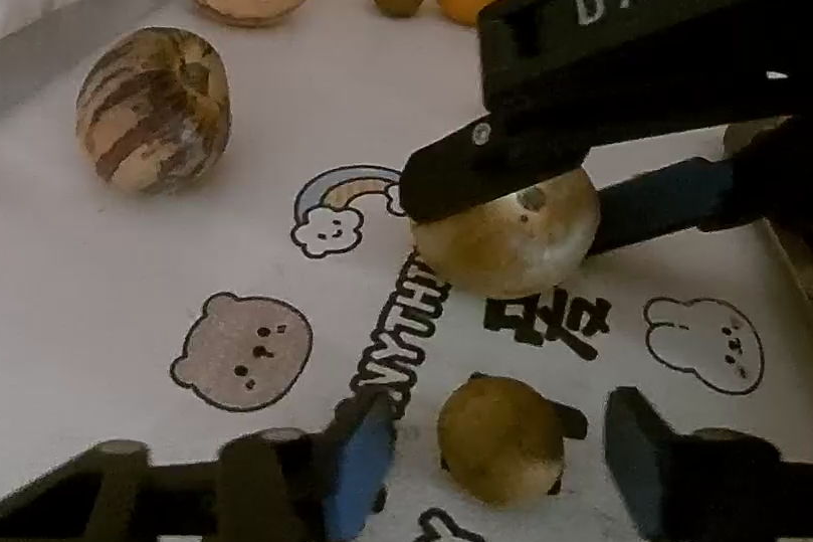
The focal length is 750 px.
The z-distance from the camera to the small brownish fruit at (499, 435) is 14.9 cm.
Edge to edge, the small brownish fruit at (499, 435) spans 2.6 cm.
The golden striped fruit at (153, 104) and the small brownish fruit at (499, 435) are 12.7 cm apart.
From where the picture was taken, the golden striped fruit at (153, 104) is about 18.7 cm away.
